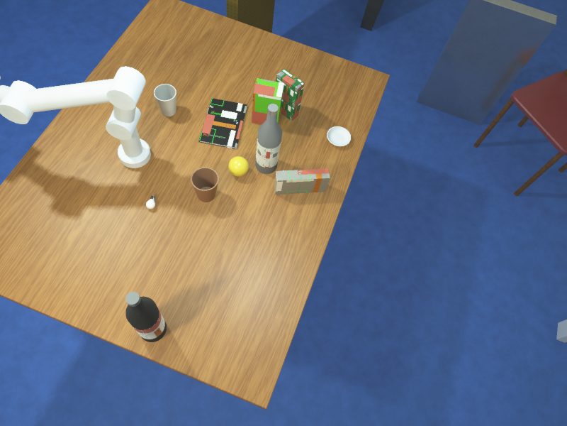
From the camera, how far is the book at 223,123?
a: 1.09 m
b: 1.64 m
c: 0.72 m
b
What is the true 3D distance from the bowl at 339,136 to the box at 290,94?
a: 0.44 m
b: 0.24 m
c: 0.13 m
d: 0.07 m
b
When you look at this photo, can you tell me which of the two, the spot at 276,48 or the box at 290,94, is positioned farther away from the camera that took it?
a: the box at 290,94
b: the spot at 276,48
b
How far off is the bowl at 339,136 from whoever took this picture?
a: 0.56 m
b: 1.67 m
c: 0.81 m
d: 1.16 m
b
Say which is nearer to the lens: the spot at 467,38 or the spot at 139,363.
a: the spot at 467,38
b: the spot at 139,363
b
